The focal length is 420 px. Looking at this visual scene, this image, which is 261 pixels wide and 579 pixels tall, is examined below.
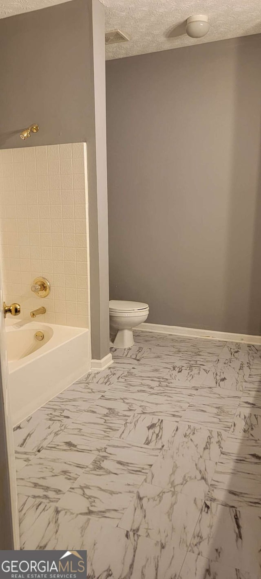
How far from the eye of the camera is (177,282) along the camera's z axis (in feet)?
12.1

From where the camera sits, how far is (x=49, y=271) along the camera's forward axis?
2963 millimetres

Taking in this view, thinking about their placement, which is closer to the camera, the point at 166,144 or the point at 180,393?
the point at 180,393

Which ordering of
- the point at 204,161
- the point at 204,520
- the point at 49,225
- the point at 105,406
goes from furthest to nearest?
the point at 204,161, the point at 49,225, the point at 105,406, the point at 204,520

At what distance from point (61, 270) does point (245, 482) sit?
5.84 feet

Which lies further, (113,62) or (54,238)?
(113,62)

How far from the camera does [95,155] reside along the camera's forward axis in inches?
105

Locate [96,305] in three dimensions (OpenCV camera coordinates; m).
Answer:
(-0.24, 0.11, 2.86)

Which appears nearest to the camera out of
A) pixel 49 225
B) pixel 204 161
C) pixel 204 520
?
pixel 204 520

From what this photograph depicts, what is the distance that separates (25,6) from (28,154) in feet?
2.91

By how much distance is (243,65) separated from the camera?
319cm

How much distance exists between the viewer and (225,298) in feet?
11.6

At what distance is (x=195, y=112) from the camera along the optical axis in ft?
11.2

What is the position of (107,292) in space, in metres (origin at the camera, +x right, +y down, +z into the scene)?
(-0.16, 0.03, 3.02)

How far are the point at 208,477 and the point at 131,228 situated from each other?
2482 millimetres

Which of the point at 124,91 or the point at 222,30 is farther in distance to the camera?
the point at 124,91

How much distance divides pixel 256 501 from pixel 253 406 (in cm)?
82

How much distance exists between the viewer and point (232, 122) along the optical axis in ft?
10.8

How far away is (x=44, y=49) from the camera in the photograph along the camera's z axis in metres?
2.71

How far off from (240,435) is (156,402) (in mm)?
543

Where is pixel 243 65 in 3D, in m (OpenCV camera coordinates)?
(0.86, -1.71, 3.19)

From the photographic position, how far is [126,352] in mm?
3322

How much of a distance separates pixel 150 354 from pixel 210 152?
1.70 meters
